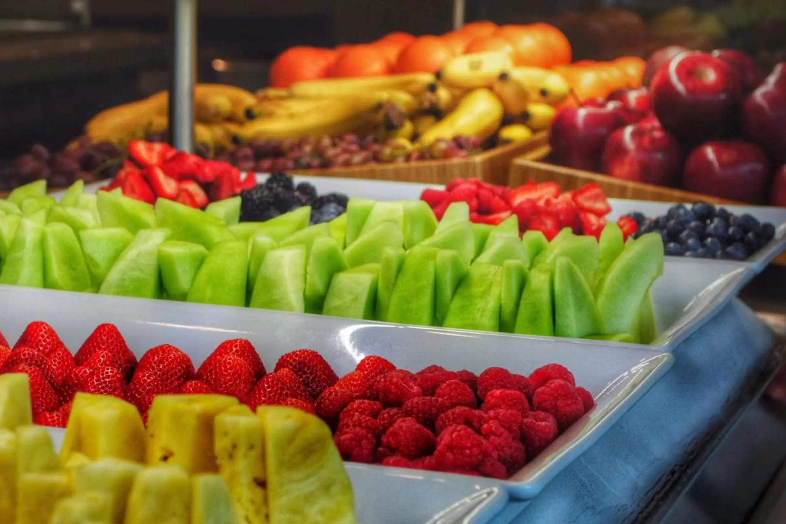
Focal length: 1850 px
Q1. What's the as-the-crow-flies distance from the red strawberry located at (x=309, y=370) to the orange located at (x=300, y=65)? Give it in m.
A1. 0.947 m

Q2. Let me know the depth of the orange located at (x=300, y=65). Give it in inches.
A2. 76.6 in

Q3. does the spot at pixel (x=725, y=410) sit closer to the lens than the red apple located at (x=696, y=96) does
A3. yes

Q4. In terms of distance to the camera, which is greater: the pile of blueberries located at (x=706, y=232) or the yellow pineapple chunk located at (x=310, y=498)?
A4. the pile of blueberries

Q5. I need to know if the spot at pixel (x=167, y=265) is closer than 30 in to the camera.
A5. no

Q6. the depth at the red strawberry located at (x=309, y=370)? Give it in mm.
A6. 1049 mm

